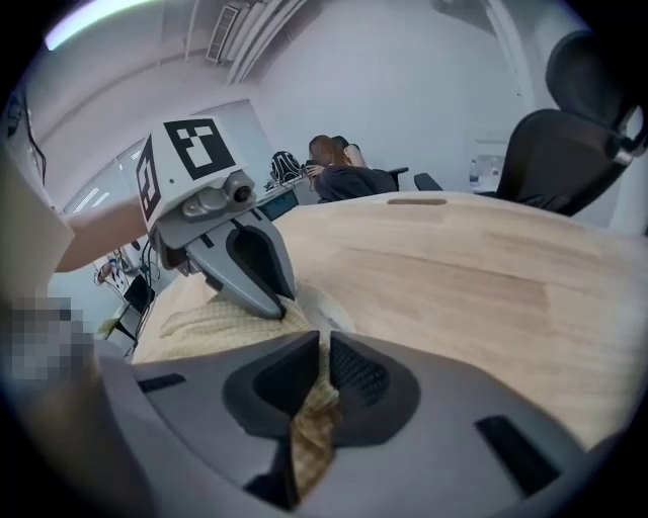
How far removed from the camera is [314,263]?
0.714 feet

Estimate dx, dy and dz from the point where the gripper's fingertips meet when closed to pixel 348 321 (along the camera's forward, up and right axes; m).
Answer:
(0.022, -0.004, 0.028)

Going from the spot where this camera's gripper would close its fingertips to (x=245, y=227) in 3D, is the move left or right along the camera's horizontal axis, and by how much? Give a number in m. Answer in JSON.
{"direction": "left", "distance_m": 0.073}

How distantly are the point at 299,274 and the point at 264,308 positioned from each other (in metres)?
0.090

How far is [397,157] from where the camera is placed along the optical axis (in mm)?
1308

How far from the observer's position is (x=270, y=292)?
0.442ft

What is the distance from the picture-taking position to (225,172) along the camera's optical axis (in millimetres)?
106

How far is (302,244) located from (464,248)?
0.812 feet

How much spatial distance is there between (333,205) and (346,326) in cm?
34.7

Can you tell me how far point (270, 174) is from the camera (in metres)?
2.037

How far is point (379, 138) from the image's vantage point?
128.4 cm

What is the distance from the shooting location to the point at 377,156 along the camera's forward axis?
142.6 centimetres

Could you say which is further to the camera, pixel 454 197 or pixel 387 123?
pixel 387 123

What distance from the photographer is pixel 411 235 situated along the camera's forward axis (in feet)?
0.619

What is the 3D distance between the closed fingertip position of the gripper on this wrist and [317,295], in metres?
0.049

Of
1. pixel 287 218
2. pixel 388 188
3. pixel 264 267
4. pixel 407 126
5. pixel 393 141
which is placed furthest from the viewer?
pixel 393 141

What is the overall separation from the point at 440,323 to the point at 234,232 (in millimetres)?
190

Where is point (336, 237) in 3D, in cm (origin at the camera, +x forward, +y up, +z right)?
(25.7, 3.4, 2.0)

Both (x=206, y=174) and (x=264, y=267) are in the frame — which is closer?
(x=206, y=174)

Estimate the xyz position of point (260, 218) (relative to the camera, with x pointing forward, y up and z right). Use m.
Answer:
(0.161, 0.044, -0.072)

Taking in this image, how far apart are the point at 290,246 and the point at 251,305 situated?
0.189m

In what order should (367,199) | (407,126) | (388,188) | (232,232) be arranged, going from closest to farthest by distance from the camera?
(232,232) → (367,199) → (388,188) → (407,126)

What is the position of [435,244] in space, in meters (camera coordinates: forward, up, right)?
(0.158, 0.015, 0.133)

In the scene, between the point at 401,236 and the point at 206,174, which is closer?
the point at 206,174

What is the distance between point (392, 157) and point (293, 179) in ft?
4.047

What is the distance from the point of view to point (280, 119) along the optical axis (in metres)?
1.755
